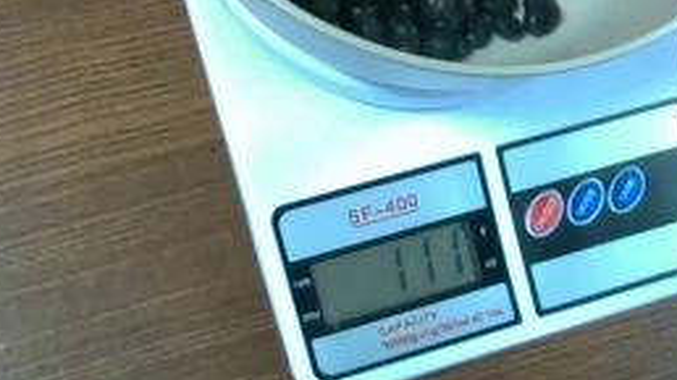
(1) check: width of the display < 9 millimeters? Answer yes or no.
Solution: No.
(2) How long is the display, as best you can tell? [millimetres]
Solution: Approximately 50 millimeters.
